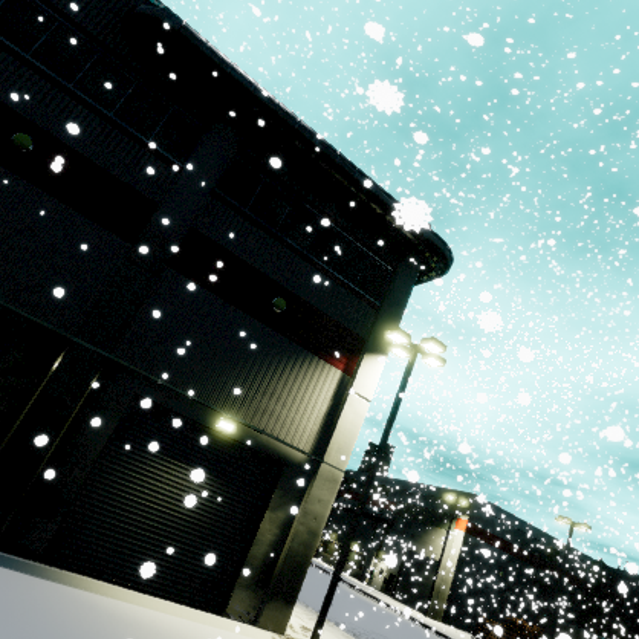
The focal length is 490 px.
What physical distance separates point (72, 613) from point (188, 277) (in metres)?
8.58

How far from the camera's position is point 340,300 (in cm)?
1712

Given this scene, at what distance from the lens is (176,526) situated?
13733mm

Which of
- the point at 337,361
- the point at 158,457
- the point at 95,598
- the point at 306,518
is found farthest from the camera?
the point at 337,361

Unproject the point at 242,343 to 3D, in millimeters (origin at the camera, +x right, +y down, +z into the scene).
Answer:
(-2305, 744, 15126)

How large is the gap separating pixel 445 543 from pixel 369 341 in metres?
32.0

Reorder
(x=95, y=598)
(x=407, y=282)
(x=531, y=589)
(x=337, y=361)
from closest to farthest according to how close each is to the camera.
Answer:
(x=95, y=598)
(x=337, y=361)
(x=407, y=282)
(x=531, y=589)

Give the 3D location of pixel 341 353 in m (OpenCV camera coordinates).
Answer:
(0.82, 1.20, 16.81)

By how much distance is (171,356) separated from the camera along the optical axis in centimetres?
1405

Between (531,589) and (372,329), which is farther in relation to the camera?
(531,589)

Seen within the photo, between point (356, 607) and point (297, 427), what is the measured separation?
801 inches

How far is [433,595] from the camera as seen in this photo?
41996 millimetres

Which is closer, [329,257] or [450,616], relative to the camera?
[329,257]

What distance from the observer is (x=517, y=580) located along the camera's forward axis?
148 ft

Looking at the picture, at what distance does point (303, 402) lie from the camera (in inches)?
623

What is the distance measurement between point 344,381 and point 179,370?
553 centimetres

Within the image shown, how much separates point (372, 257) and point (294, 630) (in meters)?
12.7

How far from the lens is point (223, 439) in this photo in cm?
1483

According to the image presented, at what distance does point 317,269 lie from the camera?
16.9 m

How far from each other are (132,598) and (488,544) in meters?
40.4

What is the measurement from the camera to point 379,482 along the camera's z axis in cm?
5560

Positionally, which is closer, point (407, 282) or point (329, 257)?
point (329, 257)

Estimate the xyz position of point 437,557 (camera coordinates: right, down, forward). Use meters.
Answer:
(10.92, 21.72, 43.70)
